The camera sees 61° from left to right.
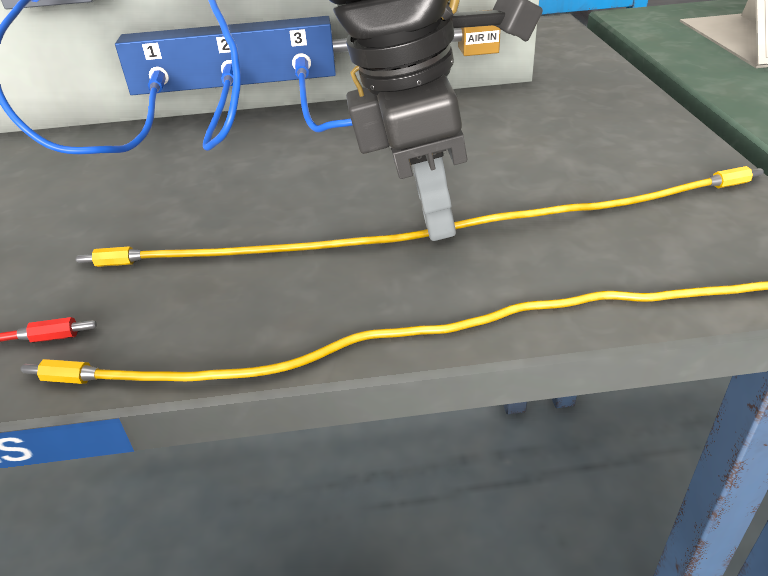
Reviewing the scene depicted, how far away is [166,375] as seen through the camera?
0.400 meters

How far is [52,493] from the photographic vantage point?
1.327m

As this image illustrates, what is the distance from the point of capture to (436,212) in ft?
1.621

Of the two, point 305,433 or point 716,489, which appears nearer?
point 716,489

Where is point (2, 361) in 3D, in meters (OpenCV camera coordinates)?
(-0.254, 0.049, 0.434)

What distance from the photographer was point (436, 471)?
131.8cm

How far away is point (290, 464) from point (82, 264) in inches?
36.19

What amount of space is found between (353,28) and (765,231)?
0.350 meters

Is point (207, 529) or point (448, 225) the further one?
point (207, 529)

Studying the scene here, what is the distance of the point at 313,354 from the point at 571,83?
1.689ft

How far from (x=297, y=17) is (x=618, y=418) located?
3.563 feet

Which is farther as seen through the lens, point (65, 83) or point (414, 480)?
point (414, 480)

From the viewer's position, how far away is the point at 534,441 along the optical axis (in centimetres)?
136.4

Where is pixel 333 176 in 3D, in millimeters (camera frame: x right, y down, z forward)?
(-47, -105, 610)

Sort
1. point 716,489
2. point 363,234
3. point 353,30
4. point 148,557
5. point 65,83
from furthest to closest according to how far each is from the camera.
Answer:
point 148,557 → point 65,83 → point 716,489 → point 363,234 → point 353,30

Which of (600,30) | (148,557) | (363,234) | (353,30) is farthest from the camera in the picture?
(148,557)

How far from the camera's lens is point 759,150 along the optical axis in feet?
2.029

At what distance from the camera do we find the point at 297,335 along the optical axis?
0.438 meters

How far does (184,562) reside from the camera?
1193 mm

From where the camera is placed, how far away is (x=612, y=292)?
44.6 cm

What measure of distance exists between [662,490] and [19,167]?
120.2 centimetres

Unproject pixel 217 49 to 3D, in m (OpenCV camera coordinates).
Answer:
(-0.172, -0.247, 0.673)

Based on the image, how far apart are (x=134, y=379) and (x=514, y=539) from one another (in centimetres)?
97.1
